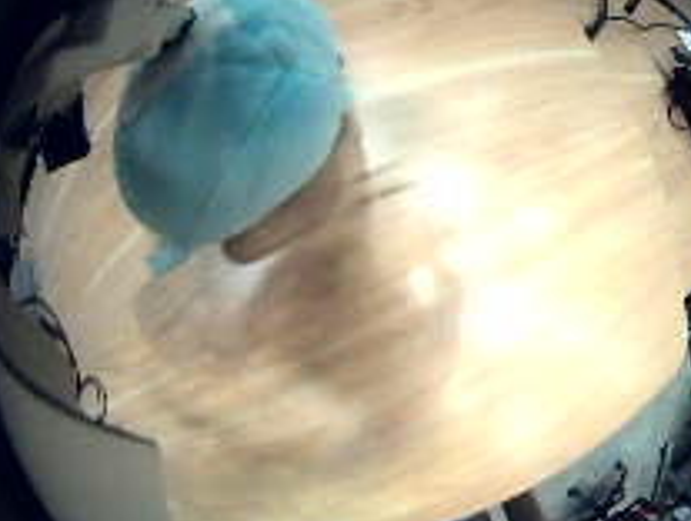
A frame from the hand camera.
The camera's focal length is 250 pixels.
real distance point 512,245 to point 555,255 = 0.03 m
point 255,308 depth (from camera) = 0.15 m
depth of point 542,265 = 0.12 m
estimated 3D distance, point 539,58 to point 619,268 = 0.17 m
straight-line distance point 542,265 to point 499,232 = 0.04 m
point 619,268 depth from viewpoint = 0.10 m
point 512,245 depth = 0.12 m
